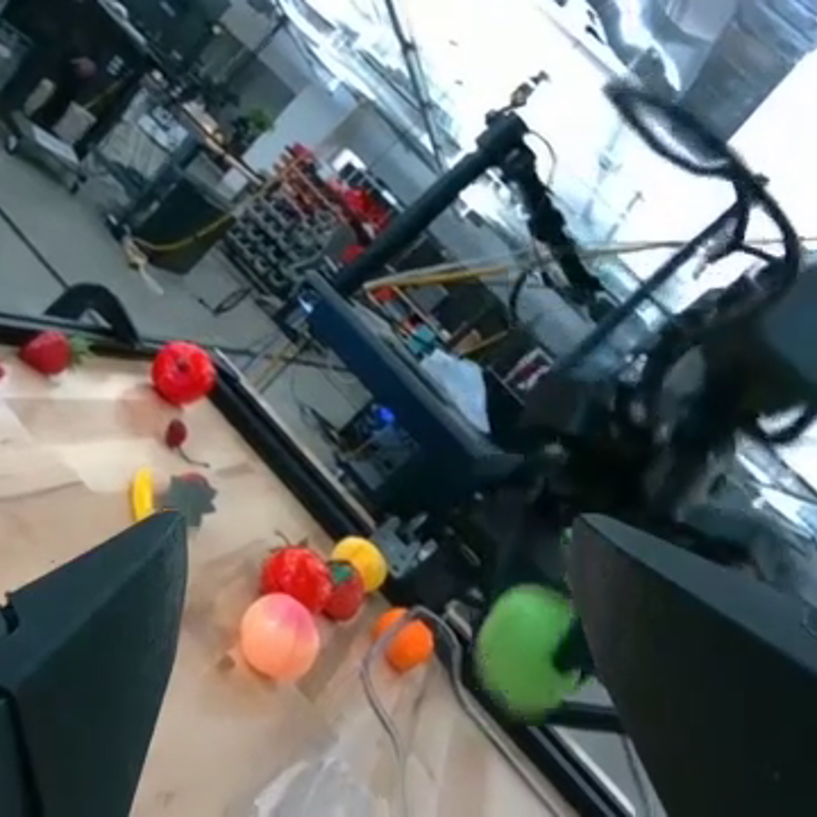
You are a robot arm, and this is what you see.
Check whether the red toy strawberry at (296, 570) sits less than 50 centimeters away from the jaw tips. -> Yes.
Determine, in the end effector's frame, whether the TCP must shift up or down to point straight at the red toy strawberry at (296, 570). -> Down.
